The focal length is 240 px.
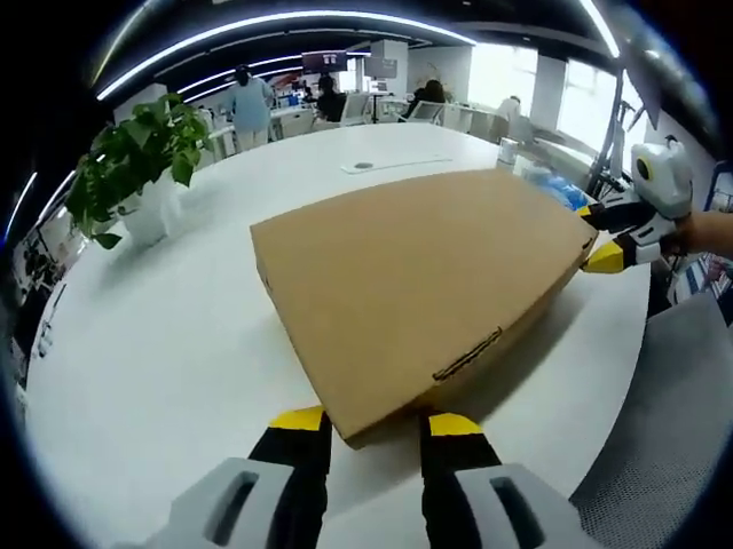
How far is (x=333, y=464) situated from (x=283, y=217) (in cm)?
17.6

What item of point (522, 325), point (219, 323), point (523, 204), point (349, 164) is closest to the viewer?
point (522, 325)

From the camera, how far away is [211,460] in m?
0.123

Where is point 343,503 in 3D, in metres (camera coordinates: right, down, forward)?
(-0.023, 0.136, 0.116)

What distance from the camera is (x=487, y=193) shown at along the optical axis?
0.617 ft

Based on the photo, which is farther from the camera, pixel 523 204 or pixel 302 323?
pixel 523 204

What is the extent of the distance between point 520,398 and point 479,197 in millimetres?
173

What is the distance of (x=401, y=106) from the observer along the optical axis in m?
2.391

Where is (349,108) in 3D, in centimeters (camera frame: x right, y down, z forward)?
(-29.4, -198.3, 191.3)

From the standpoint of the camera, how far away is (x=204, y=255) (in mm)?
282

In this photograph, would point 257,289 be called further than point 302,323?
Yes

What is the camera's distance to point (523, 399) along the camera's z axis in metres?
0.160

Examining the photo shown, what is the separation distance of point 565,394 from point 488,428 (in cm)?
8.8

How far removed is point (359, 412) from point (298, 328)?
44 millimetres

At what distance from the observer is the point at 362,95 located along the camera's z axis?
6.236 feet

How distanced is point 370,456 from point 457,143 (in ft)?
2.933

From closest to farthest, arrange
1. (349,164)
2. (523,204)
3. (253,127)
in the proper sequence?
(523,204)
(349,164)
(253,127)

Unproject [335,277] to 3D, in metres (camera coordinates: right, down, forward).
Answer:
(-0.021, -0.011, 0.118)

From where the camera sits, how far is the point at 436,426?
8.7cm

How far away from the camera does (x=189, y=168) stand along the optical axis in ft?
0.879

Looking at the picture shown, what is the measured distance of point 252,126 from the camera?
5.799ft

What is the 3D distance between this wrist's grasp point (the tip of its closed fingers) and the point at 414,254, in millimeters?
78

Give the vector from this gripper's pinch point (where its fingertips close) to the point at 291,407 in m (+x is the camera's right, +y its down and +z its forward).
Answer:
(-0.063, 0.032, 0.036)

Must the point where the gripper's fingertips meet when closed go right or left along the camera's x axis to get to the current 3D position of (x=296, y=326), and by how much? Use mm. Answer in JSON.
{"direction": "left", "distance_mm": 33}

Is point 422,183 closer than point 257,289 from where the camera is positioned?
Yes

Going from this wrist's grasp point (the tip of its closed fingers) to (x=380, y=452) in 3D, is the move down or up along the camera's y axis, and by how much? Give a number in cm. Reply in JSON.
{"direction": "down", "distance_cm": 5.5}

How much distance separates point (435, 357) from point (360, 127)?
1.076 m
